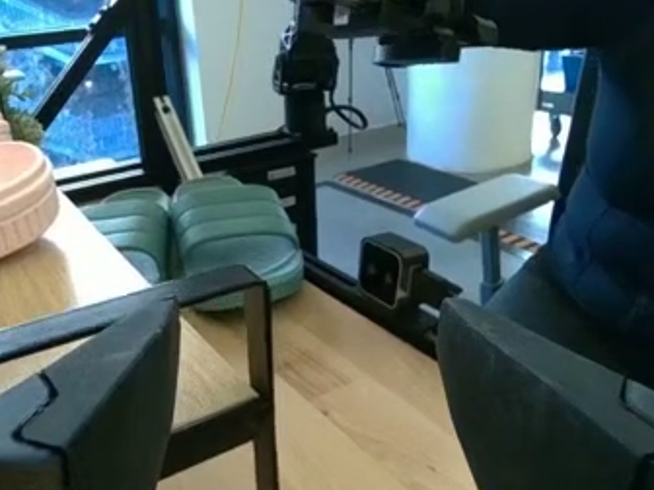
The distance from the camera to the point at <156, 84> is 76.2 cm.
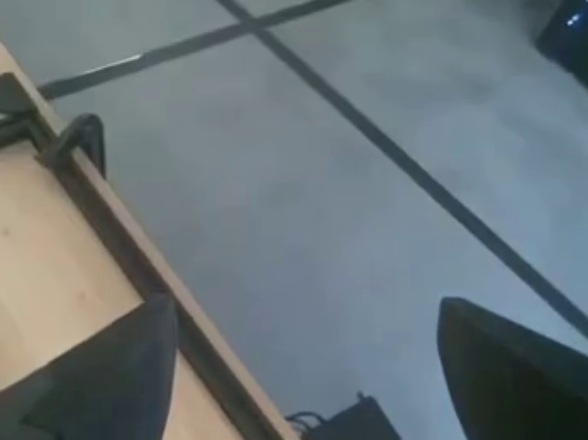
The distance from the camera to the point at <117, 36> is 205.7 cm.
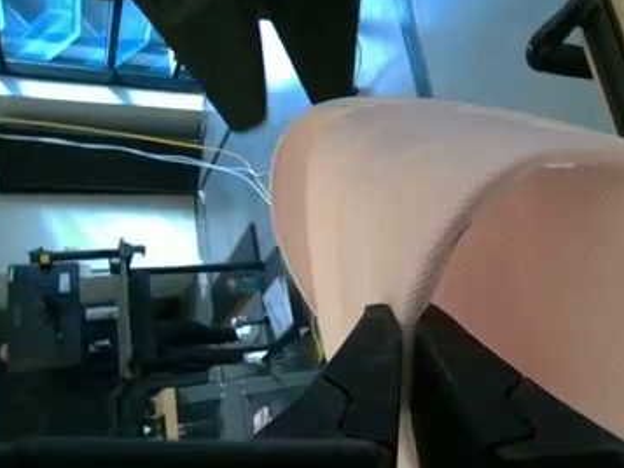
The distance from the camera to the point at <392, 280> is 10.5 cm.
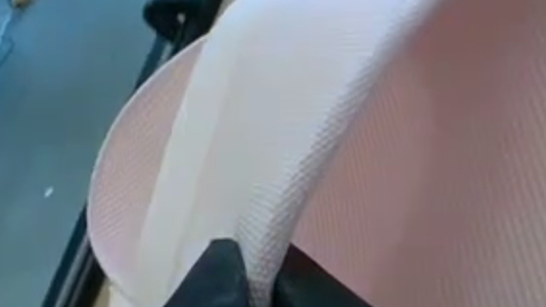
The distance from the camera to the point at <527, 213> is 14.3 cm.
